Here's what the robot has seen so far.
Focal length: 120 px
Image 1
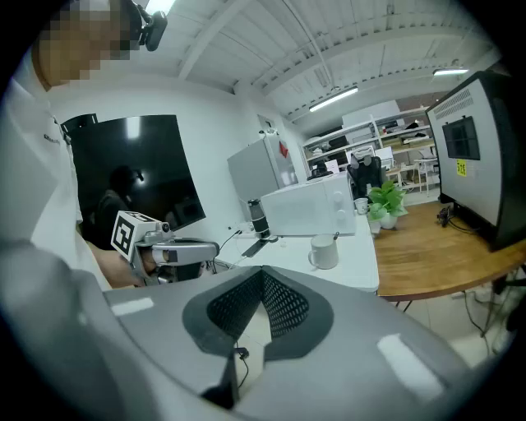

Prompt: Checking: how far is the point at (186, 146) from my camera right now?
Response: ~102.4 centimeters

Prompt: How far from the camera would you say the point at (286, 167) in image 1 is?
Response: ~119.6 centimeters

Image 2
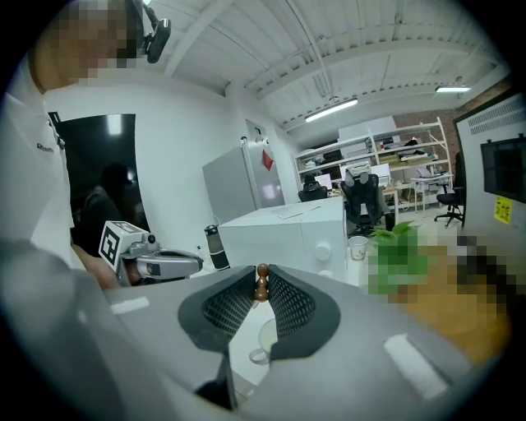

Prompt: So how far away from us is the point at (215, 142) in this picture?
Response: ~128.7 centimeters

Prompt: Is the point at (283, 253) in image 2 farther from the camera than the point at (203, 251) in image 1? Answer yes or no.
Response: yes

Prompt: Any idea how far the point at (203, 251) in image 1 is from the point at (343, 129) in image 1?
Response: ~368.2 centimeters

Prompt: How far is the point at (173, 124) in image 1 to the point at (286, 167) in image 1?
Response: ~100.3 centimeters

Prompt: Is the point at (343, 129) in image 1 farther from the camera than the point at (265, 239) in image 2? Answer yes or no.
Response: yes

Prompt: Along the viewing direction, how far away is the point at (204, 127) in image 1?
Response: ~117.3 centimeters

